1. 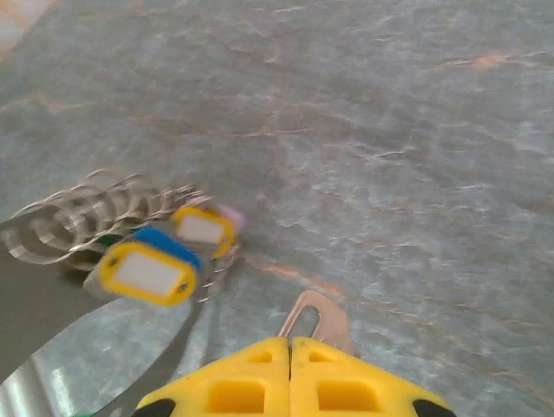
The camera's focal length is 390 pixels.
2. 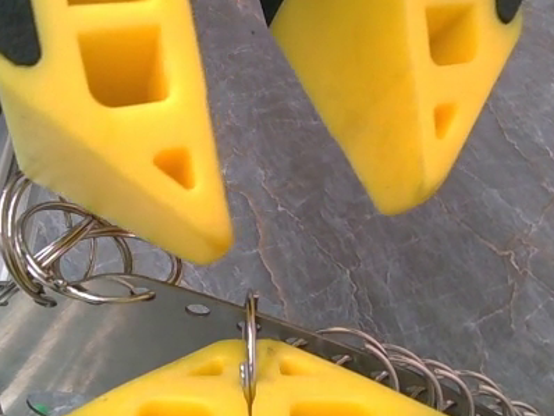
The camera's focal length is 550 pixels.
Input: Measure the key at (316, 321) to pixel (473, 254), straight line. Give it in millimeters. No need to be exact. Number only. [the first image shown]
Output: 92
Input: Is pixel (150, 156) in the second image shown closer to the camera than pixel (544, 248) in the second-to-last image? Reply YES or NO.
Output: YES.
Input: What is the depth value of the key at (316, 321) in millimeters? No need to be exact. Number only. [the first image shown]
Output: 219
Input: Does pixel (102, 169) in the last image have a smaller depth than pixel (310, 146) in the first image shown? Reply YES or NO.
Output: YES.
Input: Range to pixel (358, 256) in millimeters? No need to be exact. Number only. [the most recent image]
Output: 279
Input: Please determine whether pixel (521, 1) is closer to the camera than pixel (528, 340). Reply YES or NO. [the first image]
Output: NO.
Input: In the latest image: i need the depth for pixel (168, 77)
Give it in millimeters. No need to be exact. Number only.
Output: 71
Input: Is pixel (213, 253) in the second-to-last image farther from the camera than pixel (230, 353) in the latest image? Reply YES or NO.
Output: YES.
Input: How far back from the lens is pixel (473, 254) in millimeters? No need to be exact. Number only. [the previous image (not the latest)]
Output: 194
